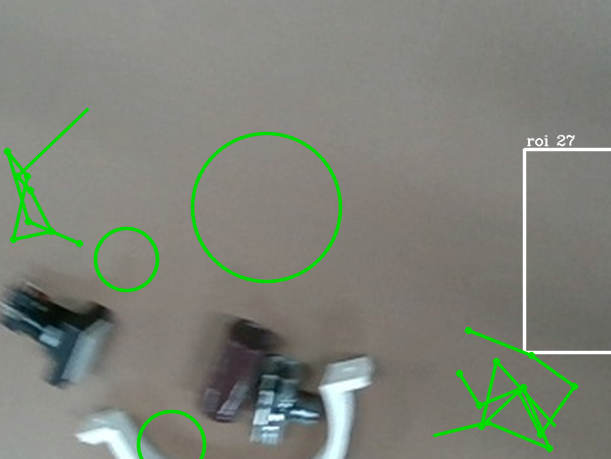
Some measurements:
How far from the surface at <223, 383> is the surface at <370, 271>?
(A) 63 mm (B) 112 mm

B

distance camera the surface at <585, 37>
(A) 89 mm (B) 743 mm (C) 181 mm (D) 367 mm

D

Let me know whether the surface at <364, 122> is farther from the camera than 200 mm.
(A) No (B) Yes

B

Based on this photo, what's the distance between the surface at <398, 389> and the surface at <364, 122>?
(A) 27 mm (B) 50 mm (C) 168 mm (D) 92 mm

C

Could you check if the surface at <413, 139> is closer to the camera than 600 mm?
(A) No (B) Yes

B

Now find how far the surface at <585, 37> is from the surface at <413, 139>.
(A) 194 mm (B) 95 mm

B

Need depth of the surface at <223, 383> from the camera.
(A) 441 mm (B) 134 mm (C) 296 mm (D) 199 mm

A

